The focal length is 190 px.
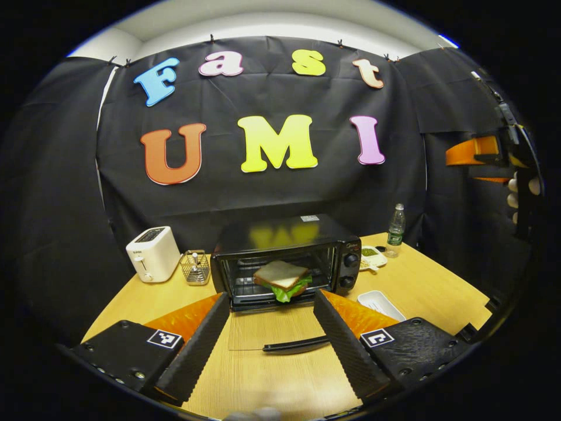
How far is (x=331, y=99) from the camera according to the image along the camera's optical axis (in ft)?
2.307

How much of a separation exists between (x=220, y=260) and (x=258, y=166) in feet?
1.612

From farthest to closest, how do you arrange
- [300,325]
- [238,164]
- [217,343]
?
[238,164], [300,325], [217,343]

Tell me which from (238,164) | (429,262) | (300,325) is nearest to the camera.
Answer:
(300,325)

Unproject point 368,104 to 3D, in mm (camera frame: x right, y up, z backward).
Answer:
(449, 609, -720)

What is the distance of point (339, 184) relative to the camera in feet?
2.536

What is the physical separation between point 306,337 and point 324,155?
730 mm

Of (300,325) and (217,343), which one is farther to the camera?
(300,325)

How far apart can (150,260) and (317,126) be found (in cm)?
84.5

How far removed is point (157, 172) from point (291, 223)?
23.45 inches

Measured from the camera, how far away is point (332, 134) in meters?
0.740

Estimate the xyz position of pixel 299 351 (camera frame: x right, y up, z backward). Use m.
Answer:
(0.038, -0.287, -0.244)

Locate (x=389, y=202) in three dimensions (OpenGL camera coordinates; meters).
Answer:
(0.559, 0.050, -0.839)

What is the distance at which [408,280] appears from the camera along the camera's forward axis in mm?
405

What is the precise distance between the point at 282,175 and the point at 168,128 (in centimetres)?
54.1

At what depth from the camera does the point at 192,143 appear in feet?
2.104

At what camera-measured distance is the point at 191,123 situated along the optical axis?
0.622 meters

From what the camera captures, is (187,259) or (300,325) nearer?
(300,325)

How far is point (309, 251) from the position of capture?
35.2cm

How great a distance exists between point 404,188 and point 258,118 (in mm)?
796

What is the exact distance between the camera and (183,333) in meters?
0.069

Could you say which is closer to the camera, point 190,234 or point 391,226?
point 391,226

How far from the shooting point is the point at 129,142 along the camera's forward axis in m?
0.566
